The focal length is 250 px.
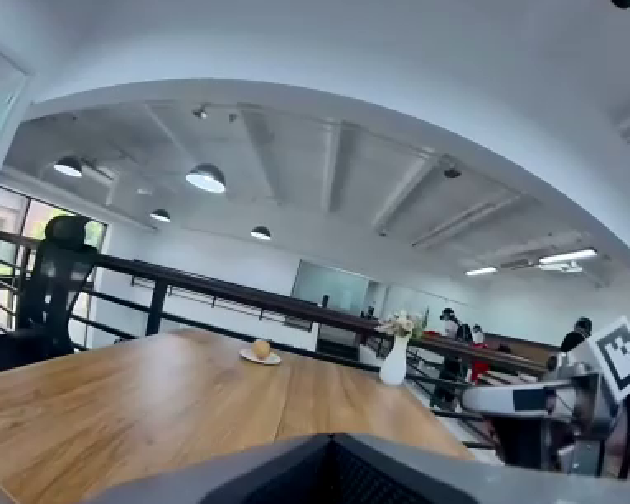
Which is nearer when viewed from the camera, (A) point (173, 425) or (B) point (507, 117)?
(A) point (173, 425)

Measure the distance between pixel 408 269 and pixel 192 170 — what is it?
5.534 m

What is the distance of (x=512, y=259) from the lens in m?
4.769

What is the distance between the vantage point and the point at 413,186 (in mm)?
4477

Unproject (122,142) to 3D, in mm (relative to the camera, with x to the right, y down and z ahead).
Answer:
(-4264, -2665, 4853)

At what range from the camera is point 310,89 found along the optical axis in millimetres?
1380

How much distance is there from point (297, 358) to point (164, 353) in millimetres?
540

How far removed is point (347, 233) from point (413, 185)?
2.602 m

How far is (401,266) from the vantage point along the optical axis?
21.413ft

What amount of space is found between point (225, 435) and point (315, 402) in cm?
30.2

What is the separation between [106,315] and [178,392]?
7.227 m

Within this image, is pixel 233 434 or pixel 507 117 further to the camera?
pixel 507 117

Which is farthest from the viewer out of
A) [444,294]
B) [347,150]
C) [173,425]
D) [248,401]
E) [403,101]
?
[444,294]

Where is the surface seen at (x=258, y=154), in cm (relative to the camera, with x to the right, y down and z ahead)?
(-108.3, -191.4, 478.2)

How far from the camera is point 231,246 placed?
6.722m

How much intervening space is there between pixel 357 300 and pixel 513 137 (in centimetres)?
553.5

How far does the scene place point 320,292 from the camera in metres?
6.516

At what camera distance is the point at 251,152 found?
5035 mm

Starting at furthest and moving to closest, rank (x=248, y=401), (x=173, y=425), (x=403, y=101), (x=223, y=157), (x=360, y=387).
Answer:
(x=223, y=157), (x=403, y=101), (x=360, y=387), (x=248, y=401), (x=173, y=425)

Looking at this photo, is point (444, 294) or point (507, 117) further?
point (444, 294)

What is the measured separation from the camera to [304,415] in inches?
19.68

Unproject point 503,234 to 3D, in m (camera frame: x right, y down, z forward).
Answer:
(3.962, -0.532, 4.594)

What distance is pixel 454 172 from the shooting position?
2.720m
